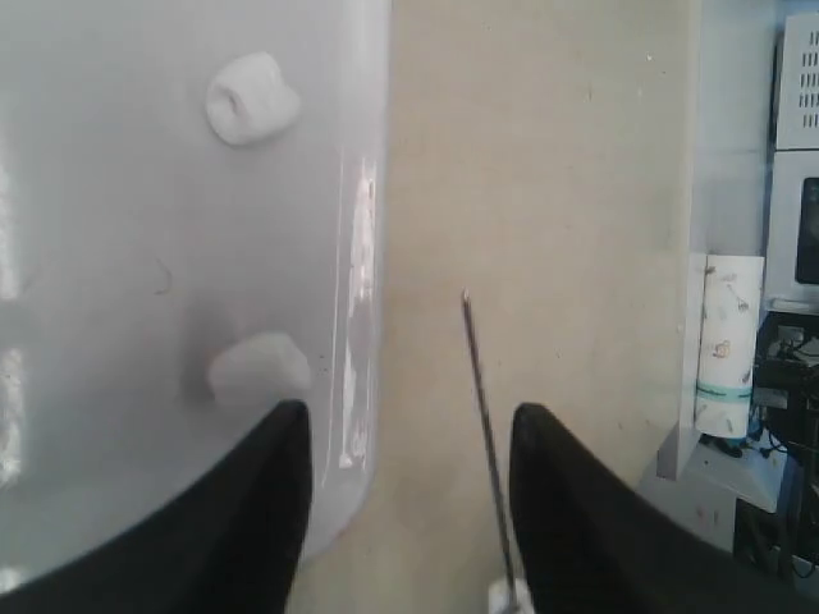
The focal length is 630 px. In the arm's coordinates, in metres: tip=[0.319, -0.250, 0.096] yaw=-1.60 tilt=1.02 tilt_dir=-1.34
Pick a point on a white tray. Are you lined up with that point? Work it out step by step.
White tray: pixel (155, 230)
Spot straight below the gripper: (110, 368)
Offset right in the image: about 0.017 m
Offset up in the image: about 0.037 m
Image right, in the arm's axes = (cos(yaw), sin(yaw)) = (cos(-1.60), sin(-1.60)) = (-0.029, -1.000)
Image up, in the arm's axes = (-sin(yaw), cos(yaw)) = (1.000, -0.029)
Move = offset right * image right + offset up * image up = 0.017 * (-0.029, -1.000) + 0.037 * (1.000, -0.029) = (0.037, -0.018) m
Target = tip + move = (0.319, -0.250) + (0.037, -0.018) = (0.356, -0.268) m
Distance to move = sqrt(0.037^2 + (-0.018)^2) = 0.041 m
Lined up (within 0.02 m)? 0.041 >= 0.02, so no
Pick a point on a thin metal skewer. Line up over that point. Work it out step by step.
Thin metal skewer: pixel (485, 424)
Spot straight below the gripper: (110, 368)
Offset right in the image: about 0.218 m
Offset up in the image: about -0.084 m
Image right, in the arm's axes = (cos(yaw), sin(yaw)) = (cos(-1.60), sin(-1.60)) = (-0.029, -1.000)
Image up, in the arm's axes = (-sin(yaw), cos(yaw)) = (1.000, -0.029)
Move = offset right * image right + offset up * image up = 0.218 * (-0.029, -1.000) + (-0.084) * (1.000, -0.029) = (-0.090, -0.216) m
Target = tip + move = (0.319, -0.250) + (-0.090, -0.216) = (0.229, -0.466) m
Distance to move = sqrt((-0.090)^2 + (-0.216)^2) = 0.234 m
Lined up to begin with (within 0.02 m)? 0.234 >= 0.02, so no
